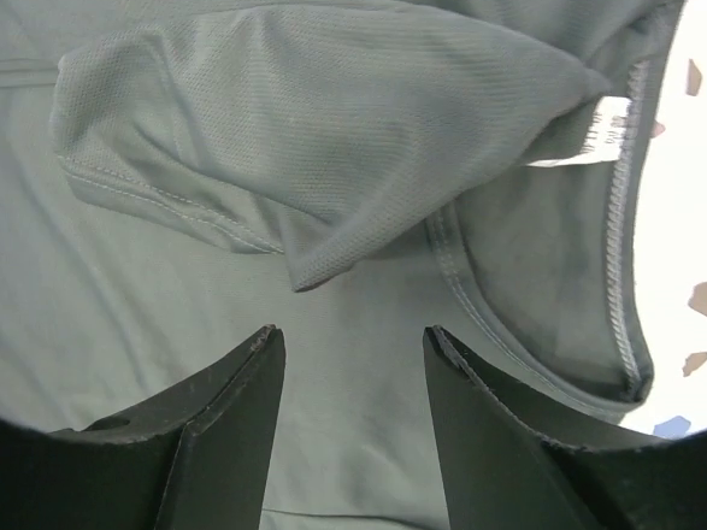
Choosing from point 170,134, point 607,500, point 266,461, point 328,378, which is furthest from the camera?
point 328,378

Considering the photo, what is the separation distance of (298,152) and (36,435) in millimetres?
116

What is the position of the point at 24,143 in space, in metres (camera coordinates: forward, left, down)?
(0.220, 0.153, -0.056)

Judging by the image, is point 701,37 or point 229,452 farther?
point 701,37

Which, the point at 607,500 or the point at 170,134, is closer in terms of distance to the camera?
the point at 607,500

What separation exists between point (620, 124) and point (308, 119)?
0.11 metres

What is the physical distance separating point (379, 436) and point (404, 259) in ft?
0.30

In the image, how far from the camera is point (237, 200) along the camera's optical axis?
0.20m

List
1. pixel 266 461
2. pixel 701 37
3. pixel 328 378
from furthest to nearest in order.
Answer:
1. pixel 328 378
2. pixel 701 37
3. pixel 266 461

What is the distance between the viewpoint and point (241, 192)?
20.2 cm

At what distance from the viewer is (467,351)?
118 mm

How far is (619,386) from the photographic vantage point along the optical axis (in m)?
0.19

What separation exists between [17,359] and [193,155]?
0.18 metres

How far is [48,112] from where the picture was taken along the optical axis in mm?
212

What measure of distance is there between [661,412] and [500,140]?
0.15m

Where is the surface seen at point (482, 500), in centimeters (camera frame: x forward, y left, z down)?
(8.2, -2.3, 4.2)

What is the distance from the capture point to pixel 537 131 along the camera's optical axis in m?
0.11

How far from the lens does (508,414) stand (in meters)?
0.08

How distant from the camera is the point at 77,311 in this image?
0.804ft

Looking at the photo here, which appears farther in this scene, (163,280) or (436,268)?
(163,280)

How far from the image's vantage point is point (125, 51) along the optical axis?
7.50 inches

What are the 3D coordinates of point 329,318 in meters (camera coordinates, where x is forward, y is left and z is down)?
(0.212, 0.011, 0.024)

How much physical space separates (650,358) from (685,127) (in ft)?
0.29
